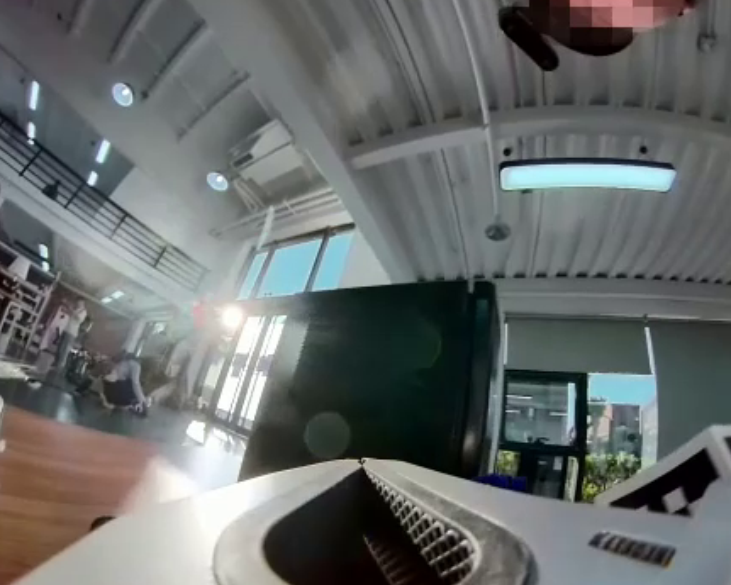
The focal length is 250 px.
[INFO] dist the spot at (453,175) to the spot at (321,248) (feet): 12.6
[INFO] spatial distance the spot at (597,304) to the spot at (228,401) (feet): 20.1
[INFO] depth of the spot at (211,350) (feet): 17.7
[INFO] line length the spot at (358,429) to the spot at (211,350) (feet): 20.8
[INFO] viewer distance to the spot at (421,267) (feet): 10.4
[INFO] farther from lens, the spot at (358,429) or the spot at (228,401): spot at (228,401)
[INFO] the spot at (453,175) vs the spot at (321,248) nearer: spot at (453,175)
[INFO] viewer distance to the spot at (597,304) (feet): 8.1
